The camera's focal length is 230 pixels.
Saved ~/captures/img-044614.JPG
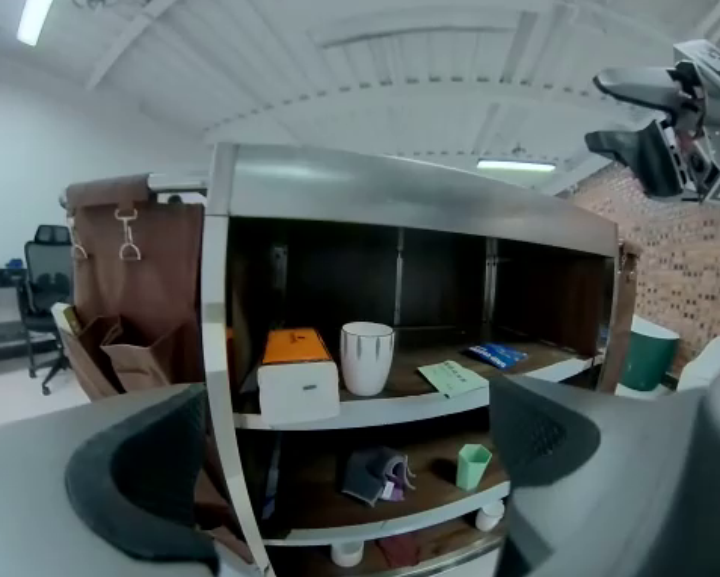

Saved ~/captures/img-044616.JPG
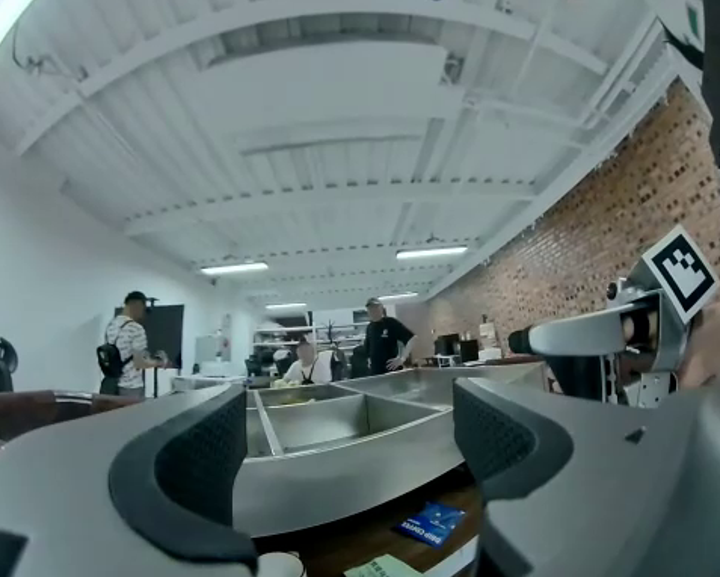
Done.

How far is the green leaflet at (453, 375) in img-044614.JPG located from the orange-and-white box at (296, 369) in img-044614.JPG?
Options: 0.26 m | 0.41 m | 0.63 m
0.26 m

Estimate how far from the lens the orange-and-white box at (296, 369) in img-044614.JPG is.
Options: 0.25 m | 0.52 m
0.25 m

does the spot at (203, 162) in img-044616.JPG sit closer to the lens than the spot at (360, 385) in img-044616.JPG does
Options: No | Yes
No

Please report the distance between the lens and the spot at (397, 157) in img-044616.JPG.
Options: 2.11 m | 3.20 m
2.11 m

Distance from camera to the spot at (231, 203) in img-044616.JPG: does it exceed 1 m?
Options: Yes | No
Yes

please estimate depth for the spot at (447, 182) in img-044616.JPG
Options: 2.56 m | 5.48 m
2.56 m

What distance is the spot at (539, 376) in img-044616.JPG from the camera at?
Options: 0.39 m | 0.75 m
0.39 m

